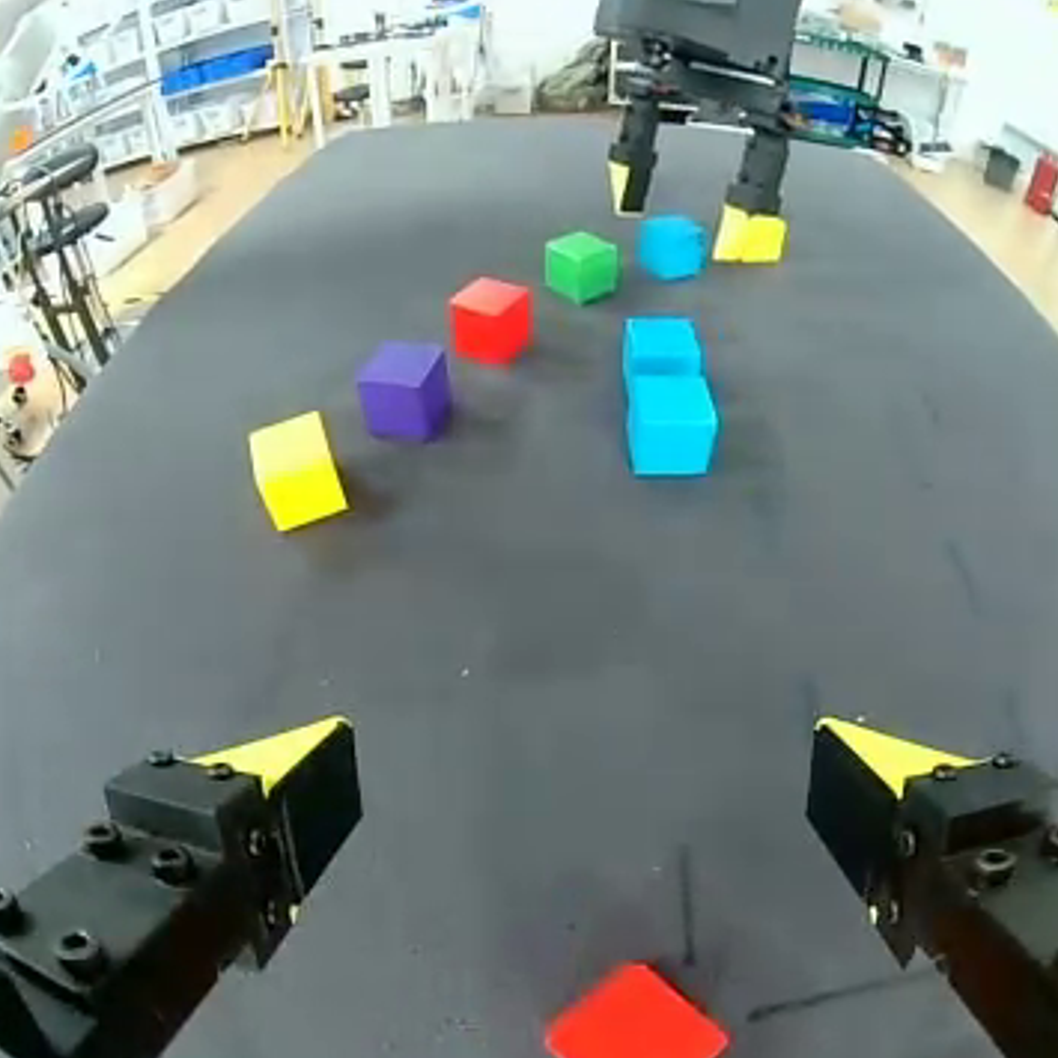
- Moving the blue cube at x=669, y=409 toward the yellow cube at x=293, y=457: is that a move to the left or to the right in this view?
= left
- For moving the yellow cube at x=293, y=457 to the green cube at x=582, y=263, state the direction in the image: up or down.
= up
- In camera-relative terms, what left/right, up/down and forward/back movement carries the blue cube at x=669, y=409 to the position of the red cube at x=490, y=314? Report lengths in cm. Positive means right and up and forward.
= -7.8, +5.2, +4.0
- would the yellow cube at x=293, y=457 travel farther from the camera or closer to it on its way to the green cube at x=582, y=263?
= farther
